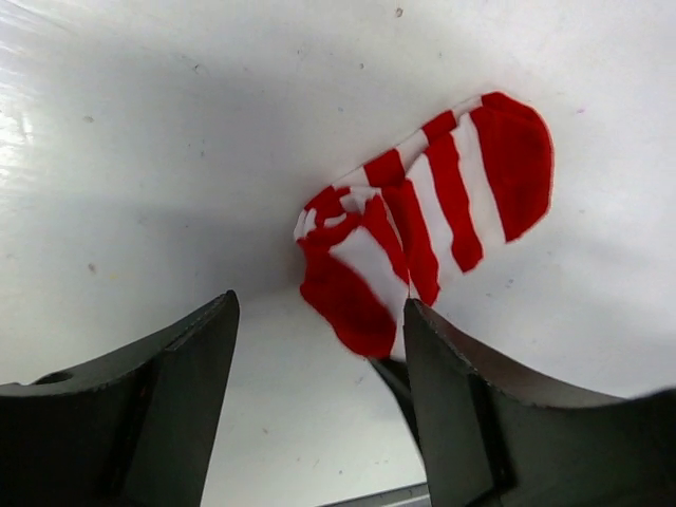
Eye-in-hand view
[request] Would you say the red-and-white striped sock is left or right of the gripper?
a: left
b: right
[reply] b
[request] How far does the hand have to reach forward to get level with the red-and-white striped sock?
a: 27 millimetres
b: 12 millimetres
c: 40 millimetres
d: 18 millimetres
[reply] c
